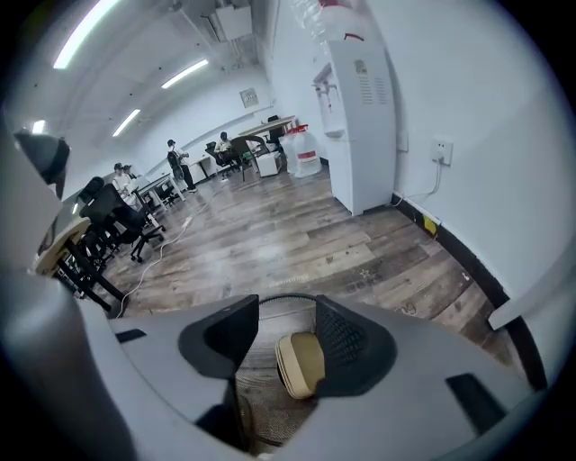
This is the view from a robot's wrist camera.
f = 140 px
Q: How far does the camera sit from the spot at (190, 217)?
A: 1663mm
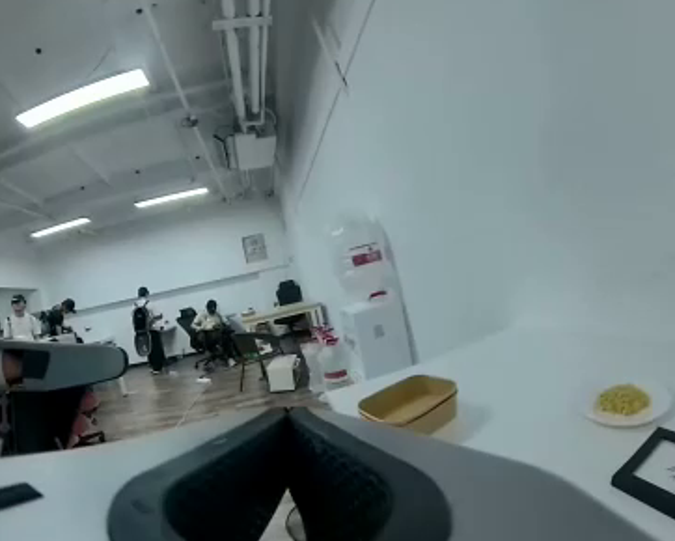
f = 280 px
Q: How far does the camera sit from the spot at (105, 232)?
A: 4207mm
